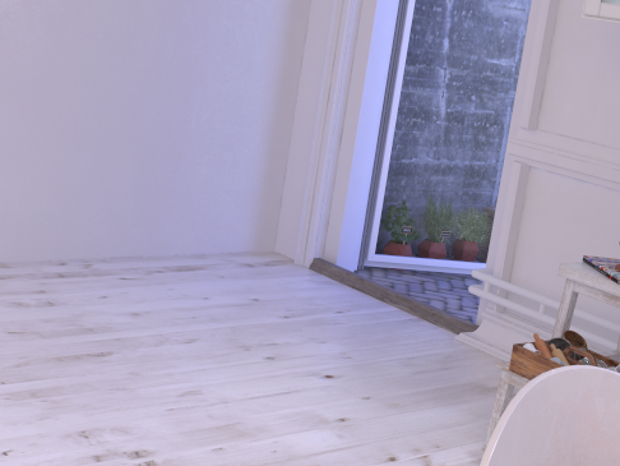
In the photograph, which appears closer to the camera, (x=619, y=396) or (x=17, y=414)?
(x=619, y=396)

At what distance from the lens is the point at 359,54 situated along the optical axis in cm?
479

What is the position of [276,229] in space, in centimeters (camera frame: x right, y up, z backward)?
(-15, 2, -517)

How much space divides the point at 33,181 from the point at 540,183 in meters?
1.90

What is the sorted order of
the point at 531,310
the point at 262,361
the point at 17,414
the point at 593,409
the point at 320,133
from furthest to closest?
the point at 320,133 > the point at 531,310 > the point at 262,361 > the point at 17,414 > the point at 593,409

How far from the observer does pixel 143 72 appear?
14.9ft

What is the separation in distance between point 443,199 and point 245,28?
118 cm

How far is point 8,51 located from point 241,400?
66.0 inches

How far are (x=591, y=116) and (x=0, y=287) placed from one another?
2147mm

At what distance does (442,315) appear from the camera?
14.4 feet

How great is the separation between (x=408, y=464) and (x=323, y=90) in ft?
7.17

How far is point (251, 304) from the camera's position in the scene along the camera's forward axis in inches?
170

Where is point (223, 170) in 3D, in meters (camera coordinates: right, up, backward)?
(-0.37, 0.27, -4.90)

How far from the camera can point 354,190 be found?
193 inches

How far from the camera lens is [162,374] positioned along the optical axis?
136 inches

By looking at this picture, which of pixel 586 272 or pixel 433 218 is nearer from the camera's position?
pixel 586 272

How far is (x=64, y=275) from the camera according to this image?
4330 mm

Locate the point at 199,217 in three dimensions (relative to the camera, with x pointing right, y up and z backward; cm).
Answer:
(-47, 7, -489)

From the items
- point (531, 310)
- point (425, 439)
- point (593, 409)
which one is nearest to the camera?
point (593, 409)

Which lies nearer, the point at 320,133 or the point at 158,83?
the point at 158,83

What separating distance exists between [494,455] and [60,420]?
211cm

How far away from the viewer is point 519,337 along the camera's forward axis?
4.09 meters

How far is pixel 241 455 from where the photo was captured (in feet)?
9.70
